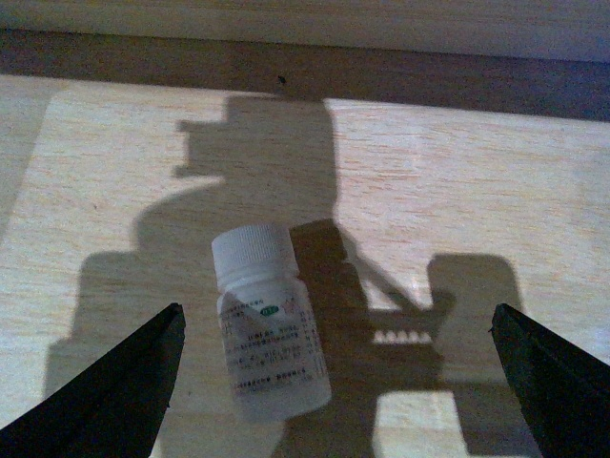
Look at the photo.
[request] Operator check: the medicine bottle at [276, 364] left or right of TCP?
[reply] left
[request] Would the jaws have to travel up or down in the wrist-cam image to be aimed directly at the medicine bottle?
[reply] down
